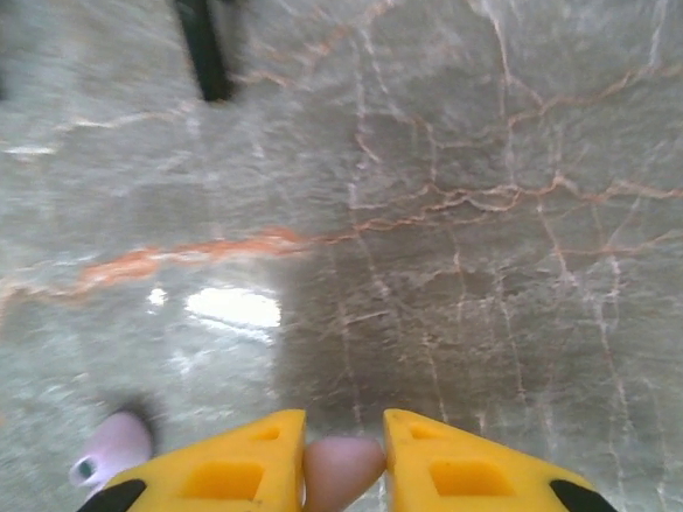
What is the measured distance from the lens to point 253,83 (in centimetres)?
8.6

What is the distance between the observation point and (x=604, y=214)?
81 mm

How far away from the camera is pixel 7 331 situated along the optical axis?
111 mm

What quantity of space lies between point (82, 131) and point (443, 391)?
0.093 meters

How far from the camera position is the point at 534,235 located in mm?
84

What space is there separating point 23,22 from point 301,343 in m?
0.085

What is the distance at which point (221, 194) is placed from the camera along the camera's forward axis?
93 mm

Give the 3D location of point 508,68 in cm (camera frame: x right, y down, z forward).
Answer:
(2.9, -3.2, 7.8)

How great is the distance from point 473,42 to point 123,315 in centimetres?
9.2

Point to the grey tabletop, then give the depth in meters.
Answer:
(493,216), 0.085 meters

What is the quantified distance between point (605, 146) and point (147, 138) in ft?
0.283

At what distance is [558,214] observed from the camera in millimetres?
83

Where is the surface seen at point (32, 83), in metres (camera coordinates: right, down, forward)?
(-0.063, -0.035, 0.093)

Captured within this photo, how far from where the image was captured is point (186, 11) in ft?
0.245

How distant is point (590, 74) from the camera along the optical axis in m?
0.076

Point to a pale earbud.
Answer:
(343,467)
